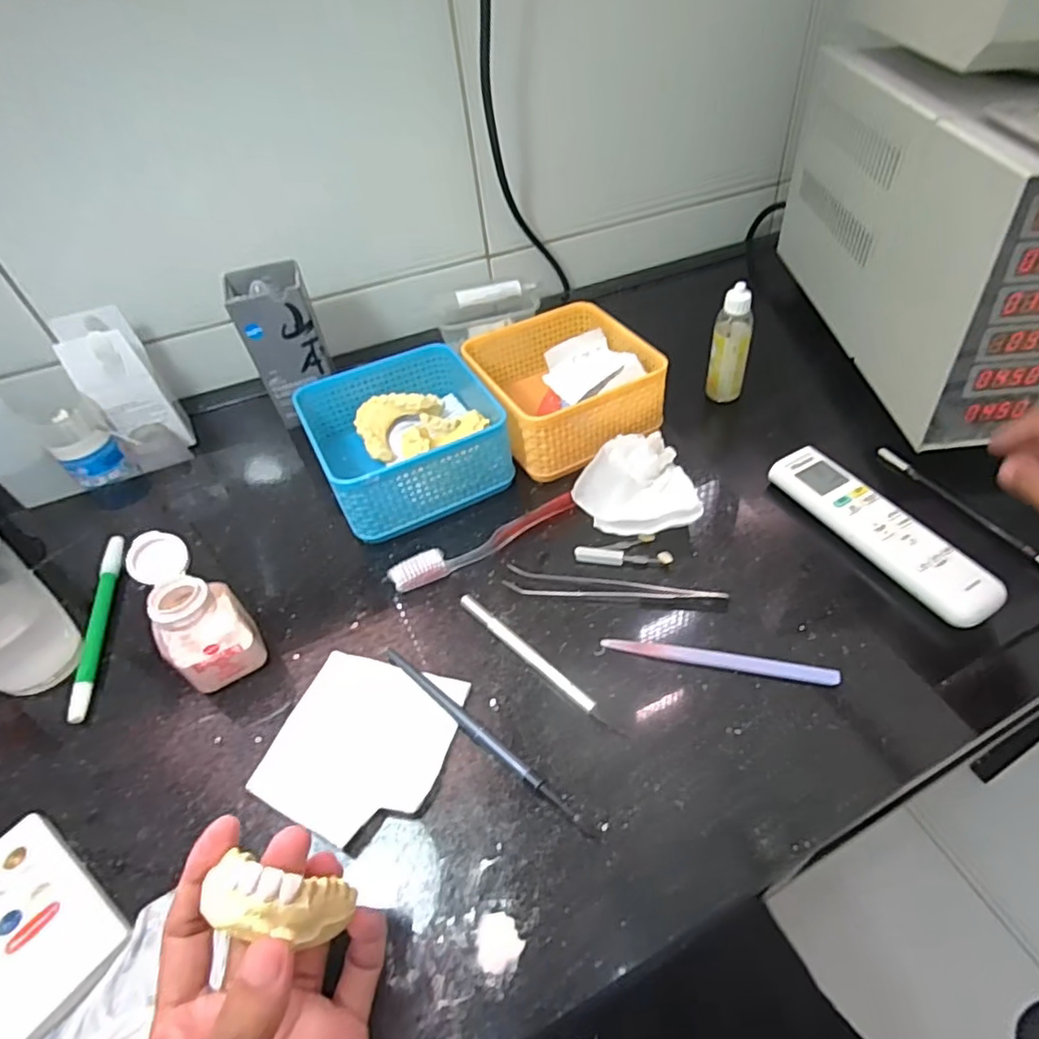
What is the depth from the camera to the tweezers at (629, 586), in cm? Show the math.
Edges: (506, 569), (728, 599)
Physical size parallel to the image plane ~ 15.1 cm
Apparent size = sqrt((728 - 506)**2 + (599 - 569)**2) = 224 px
Focal length ~ 610 px
Depth = focal length * physical size / apparent size = 610 * 15.1 / 224 = 41.1 cm
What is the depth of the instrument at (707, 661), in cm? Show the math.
Edges: (601, 641), (840, 679)
Physical size parallel to the image plane ~ 14.7 cm
Apparent size = sqrt((840 - 601)**2 + (679 - 641)**2) = 242 px
Depth = focal length * physical size / apparent size = 610 * 14.7 / 242 = 37.1 cm
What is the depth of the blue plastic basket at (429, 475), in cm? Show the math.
Edges: (324, 474), (497, 400)
Physical size parallel to the image plane ~ 14.9 cm
Apparent size = sqrt((497 - 324)**2 + (474 - 400)**2) = 188 px
Depth = focal length * physical size / apparent size = 610 * 14.9 / 188 = 48.3 cm
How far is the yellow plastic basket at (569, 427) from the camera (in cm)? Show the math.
Edges: (508, 434), (665, 355)
Physical size parallel to the image plane ~ 14.8 cm
Apparent size = sqrt((665 - 508)**2 + (434 - 355)**2) = 176 px
Depth = focal length * physical size / apparent size = 610 * 14.8 / 176 = 51.3 cm
